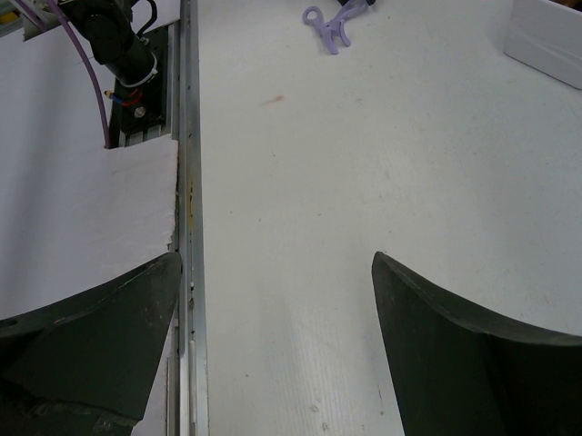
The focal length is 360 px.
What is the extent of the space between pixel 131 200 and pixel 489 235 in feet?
1.33

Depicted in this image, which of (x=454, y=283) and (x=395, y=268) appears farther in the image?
(x=454, y=283)

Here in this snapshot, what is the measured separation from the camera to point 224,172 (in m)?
0.42

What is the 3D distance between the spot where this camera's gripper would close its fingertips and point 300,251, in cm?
20.7

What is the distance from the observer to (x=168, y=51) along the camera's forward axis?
0.55 m

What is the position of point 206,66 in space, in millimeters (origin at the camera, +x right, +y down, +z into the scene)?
(-121, -225, 509)

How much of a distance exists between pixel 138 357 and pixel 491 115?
0.37 m

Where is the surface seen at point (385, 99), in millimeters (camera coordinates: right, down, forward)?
(103, -137, 392)

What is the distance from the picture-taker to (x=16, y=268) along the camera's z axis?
47.9 centimetres

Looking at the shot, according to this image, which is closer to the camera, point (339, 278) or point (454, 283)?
point (454, 283)

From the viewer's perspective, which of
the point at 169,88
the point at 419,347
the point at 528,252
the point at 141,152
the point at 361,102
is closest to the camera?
the point at 419,347

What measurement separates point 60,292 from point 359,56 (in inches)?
18.32

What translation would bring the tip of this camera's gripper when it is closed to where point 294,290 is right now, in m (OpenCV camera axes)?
(0.009, 0.048, 0.193)

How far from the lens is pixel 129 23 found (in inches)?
17.95

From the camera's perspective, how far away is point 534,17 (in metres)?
0.31

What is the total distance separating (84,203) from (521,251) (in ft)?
1.68

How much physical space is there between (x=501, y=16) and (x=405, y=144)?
7.30 inches

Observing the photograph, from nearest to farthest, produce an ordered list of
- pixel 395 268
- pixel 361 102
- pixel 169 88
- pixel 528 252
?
pixel 395 268 < pixel 528 252 < pixel 361 102 < pixel 169 88

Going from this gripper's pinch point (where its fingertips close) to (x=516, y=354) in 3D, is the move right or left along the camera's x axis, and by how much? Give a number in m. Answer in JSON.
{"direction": "right", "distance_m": 0.042}

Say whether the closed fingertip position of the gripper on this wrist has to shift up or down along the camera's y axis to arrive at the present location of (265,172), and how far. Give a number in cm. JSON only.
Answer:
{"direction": "up", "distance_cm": 7.5}

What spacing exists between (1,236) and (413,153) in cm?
57.7

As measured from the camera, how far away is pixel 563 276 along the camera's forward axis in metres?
0.28

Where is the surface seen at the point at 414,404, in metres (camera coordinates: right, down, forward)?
(0.036, 0.053, 0.102)

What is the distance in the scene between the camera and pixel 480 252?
0.30 m

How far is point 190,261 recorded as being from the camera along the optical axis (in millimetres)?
394

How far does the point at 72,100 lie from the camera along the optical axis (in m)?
0.59

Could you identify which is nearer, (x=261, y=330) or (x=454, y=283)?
(x=454, y=283)
